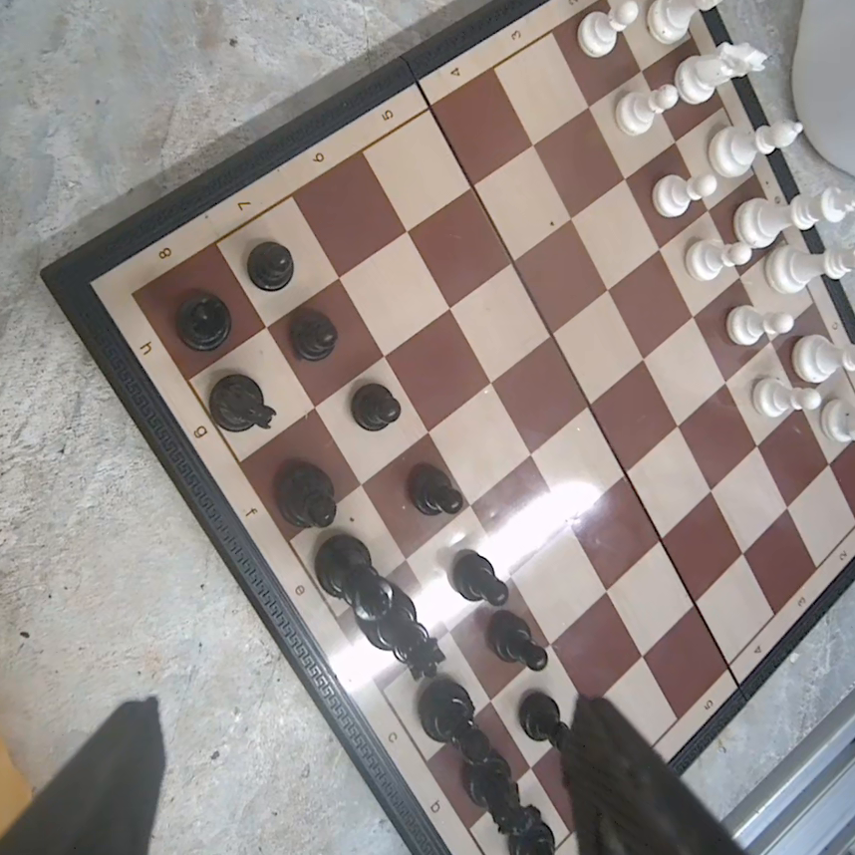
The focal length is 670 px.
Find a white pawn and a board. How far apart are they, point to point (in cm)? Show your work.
White pawn: pixel (601, 26), depth ~ 26.6 cm
Board: pixel (674, 528), depth ~ 27.9 cm
Difference across the image ~ 19.3 cm
Depth difference = 27.9 - 26.6 = 1.3 cm
Straight-line distance = sqrt(difference across the image**2 + depth difference**2) = sqrt(19.3**2 + 1.3**2) = 19.3 cm
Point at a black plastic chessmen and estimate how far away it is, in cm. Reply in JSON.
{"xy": [202, 313], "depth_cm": 22.0}
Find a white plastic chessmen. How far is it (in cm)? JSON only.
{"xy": [668, 18], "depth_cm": 27.4}
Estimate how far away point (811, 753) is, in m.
0.316
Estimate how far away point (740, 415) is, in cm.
29.2
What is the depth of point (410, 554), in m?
0.244
